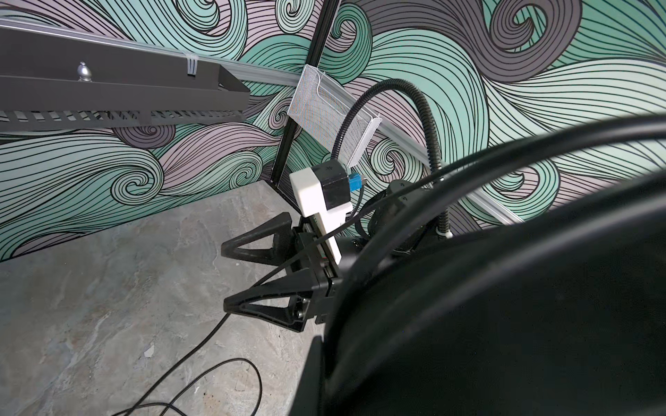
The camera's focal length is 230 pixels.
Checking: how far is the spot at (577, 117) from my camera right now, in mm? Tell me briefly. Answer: From where the picture was taken, the spot at (577, 117) is about 480 millimeters away.
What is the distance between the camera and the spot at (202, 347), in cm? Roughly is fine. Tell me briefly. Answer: In this image, the depth of the spot at (202, 347) is roughly 48 centimeters.
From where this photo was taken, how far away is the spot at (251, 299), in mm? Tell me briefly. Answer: The distance between the lens and the spot at (251, 299) is 209 millimeters.
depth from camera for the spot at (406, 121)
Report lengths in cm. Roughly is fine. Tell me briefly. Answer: In camera coordinates, the spot at (406, 121) has a depth of 66 centimeters.
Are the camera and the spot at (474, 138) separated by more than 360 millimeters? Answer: yes
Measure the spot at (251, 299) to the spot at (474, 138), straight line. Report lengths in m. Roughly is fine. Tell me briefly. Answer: The real-world distance between the spot at (251, 299) and the spot at (474, 138) is approximately 0.63 meters.
